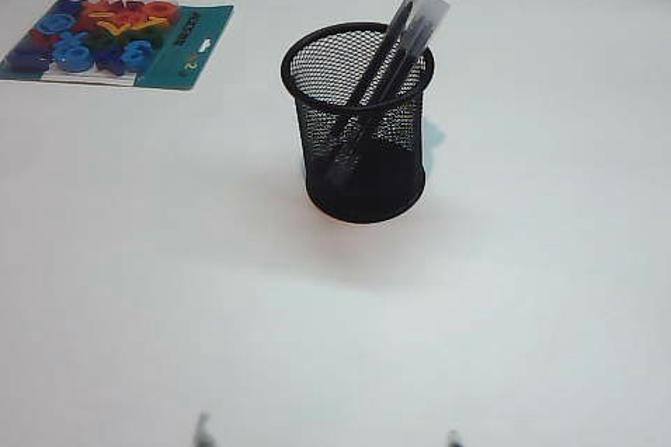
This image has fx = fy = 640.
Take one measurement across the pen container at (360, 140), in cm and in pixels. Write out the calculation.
True size ≈ 12.8 cm
Edge pixels: (357, 23), (357, 222)
Size in the image = 222 − 23 = 199 px
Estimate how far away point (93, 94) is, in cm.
52.3
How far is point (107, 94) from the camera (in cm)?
52.3
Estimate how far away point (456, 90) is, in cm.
52.0
